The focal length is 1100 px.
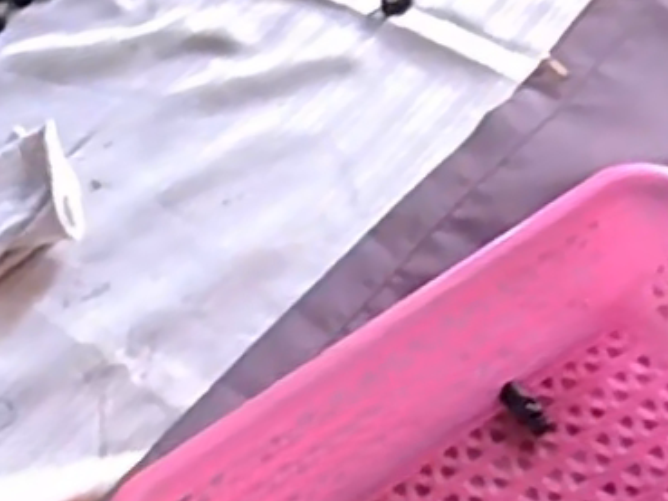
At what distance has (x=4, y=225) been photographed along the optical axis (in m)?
0.561

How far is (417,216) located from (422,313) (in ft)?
0.373

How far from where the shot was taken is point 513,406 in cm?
50.7

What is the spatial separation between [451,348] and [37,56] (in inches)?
12.97

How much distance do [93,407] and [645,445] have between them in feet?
0.839

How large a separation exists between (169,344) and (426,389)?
132 mm

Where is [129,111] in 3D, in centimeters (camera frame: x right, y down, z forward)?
(-11.8, -8.0, 63.1)

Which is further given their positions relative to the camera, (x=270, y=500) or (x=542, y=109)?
(x=542, y=109)

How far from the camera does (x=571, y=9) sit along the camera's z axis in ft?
2.172

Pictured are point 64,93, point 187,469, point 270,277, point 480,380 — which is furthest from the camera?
point 64,93

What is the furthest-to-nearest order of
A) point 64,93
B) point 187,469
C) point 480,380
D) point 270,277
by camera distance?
point 64,93 → point 270,277 → point 480,380 → point 187,469

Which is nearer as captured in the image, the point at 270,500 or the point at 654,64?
the point at 270,500

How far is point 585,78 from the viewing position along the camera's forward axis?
63.3 cm

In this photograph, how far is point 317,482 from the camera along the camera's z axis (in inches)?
18.62

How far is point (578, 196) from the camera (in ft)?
1.631

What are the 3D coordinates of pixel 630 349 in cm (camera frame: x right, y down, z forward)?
(14.2, 4.8, 52.9)

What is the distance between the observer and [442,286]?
1.535ft

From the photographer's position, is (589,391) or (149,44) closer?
(589,391)

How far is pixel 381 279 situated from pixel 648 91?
0.202m

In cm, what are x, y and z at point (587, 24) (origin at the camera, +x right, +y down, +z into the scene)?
(15.0, -13.4, 65.6)

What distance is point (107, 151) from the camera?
2.012 ft

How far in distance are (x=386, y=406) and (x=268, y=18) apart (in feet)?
0.963

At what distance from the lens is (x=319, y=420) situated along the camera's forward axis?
45.5 centimetres
